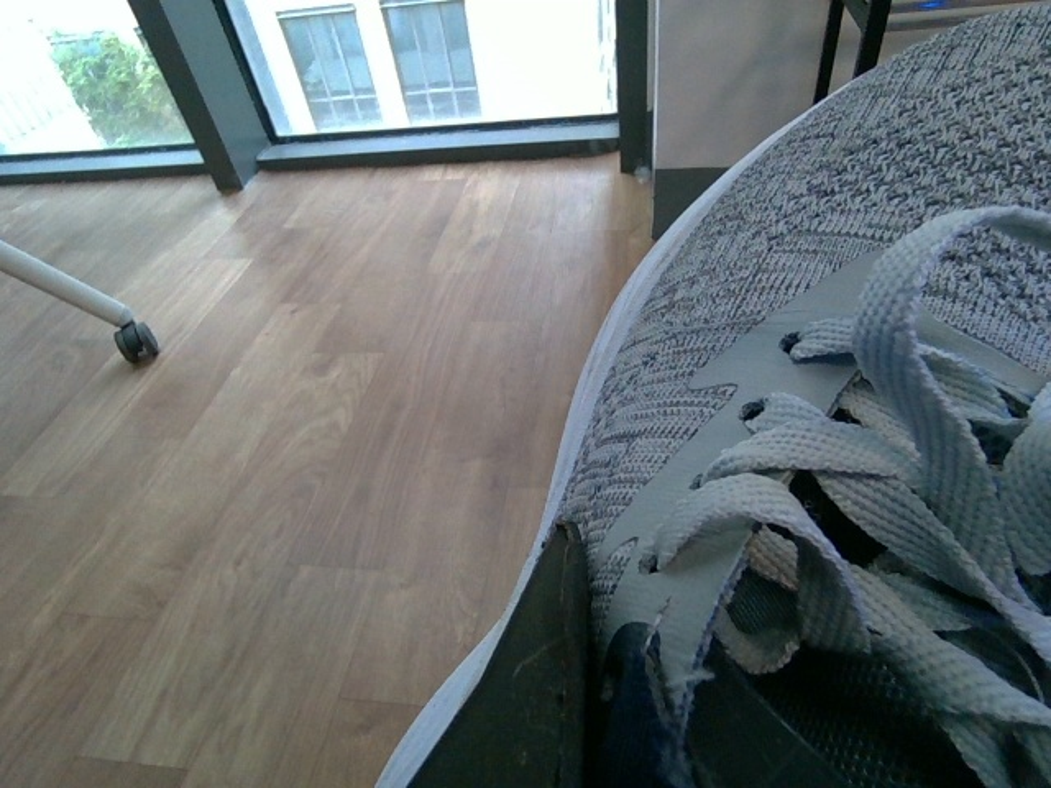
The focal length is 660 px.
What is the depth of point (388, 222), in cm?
123.0
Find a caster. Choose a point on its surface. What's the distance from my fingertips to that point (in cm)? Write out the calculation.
Where the fingertips would meet: at (582, 539), depth ≈ 10.2 cm
Caster: at (137, 343), depth ≈ 99.4 cm
Ahead = object depth - fingertip depth = 99.4 - 10.2 = 89.2 cm
Right of the fingertips ≈ -60.1 cm
Down from the fingertips ≈ -10.9 cm
Distance = √(ahead² + right² + down²) = √(89.2² + (-60.1)² + (-10.9)²) = 108.1 cm
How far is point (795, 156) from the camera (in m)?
0.129
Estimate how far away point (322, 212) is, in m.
1.295
